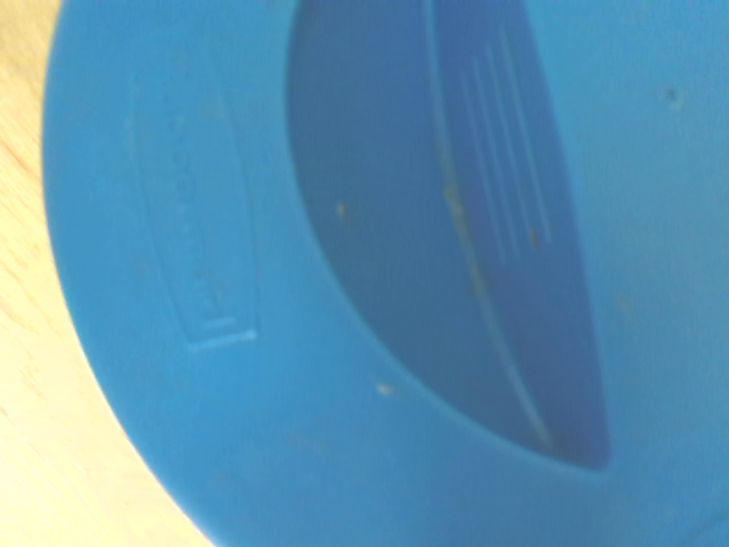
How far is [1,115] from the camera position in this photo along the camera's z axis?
0.300m

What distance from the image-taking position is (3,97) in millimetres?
296
